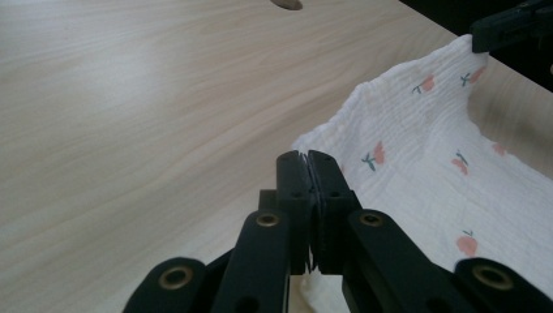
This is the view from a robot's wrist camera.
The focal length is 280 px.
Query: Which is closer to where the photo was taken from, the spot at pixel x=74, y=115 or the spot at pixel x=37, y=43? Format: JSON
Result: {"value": "spot at pixel x=74, y=115"}
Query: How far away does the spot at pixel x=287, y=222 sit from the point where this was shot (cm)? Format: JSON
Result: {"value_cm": 7.0}
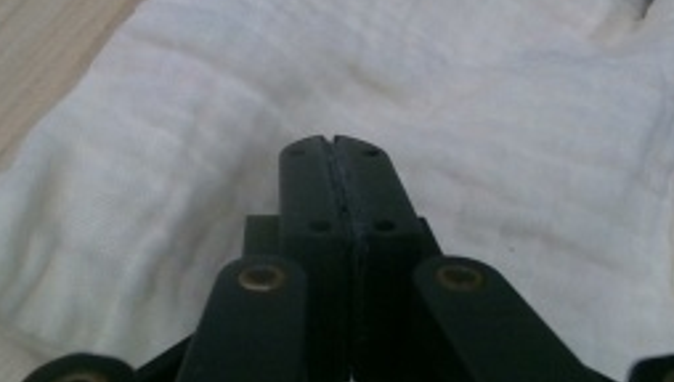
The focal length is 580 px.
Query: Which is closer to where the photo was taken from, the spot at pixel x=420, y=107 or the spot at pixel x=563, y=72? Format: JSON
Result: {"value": "spot at pixel x=420, y=107"}
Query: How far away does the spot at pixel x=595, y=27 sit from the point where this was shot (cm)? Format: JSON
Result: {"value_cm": 16.8}
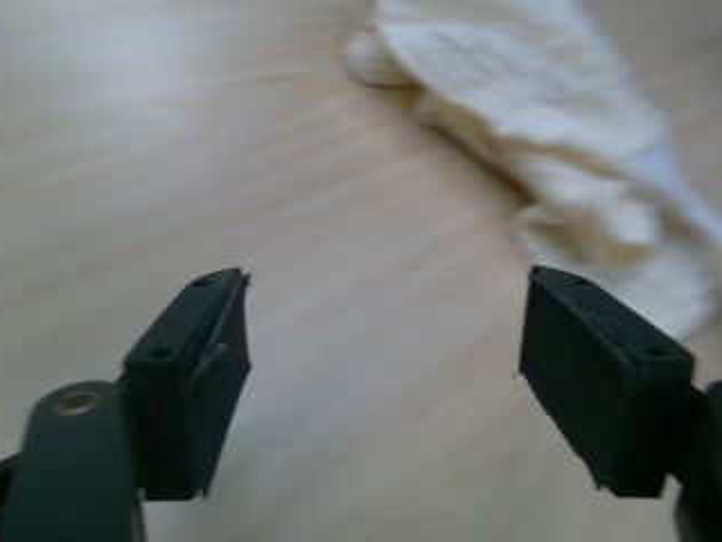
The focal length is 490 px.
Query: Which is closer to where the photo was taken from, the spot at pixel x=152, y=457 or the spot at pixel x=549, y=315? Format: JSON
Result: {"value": "spot at pixel x=152, y=457"}
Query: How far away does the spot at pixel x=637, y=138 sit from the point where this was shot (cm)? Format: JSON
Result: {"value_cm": 25.7}
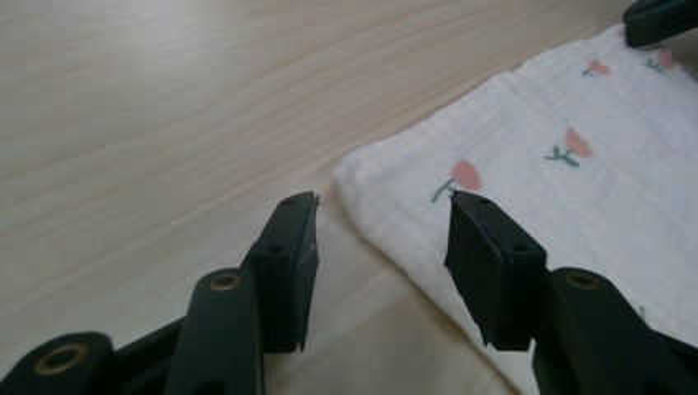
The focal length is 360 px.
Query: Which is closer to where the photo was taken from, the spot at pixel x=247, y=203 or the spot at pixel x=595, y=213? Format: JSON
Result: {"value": "spot at pixel x=247, y=203"}
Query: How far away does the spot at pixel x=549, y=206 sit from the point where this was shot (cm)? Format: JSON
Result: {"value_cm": 16.2}
